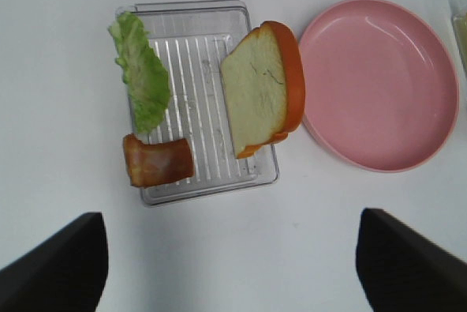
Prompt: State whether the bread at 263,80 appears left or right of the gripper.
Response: right

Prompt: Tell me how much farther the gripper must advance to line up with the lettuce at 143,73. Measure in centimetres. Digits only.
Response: 29.8

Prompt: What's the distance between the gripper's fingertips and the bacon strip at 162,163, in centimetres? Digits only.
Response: 28.4

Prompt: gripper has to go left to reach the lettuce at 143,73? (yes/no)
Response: yes

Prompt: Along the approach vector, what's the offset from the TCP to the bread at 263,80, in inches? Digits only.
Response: 9.1

